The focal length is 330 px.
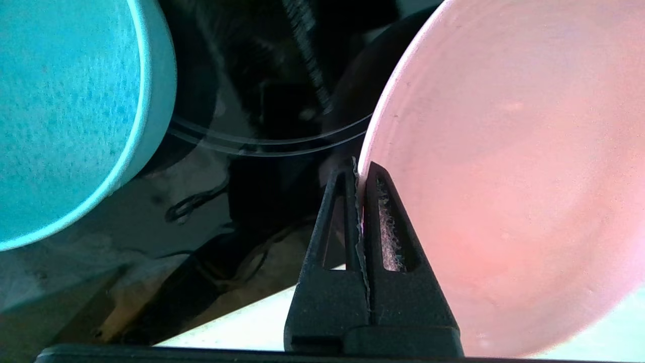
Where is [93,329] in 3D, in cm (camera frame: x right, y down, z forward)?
(-11.0, 6.9, 15.6)

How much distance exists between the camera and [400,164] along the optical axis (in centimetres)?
15.1

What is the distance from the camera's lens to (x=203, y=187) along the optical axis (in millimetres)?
150

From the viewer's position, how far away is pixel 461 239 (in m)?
0.180

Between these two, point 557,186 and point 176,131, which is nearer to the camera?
point 176,131

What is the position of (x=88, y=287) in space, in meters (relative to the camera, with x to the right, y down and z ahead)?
(-0.109, 0.047, 0.150)

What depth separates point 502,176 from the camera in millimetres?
176

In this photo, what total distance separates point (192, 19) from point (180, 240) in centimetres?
9.5

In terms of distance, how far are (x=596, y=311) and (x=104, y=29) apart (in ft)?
0.921

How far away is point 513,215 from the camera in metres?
0.185

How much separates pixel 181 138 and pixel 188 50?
1.45 inches

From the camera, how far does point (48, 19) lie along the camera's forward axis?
12.6 centimetres

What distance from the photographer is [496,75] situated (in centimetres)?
14.8

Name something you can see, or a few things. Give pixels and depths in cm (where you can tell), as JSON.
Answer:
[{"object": "teal bowl", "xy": [66, 111]}, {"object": "pink plate", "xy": [504, 177], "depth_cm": 17.7}]

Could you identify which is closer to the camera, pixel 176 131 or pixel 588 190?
pixel 176 131

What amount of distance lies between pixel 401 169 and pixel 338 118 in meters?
0.038

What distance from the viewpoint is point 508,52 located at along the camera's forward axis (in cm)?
14.4
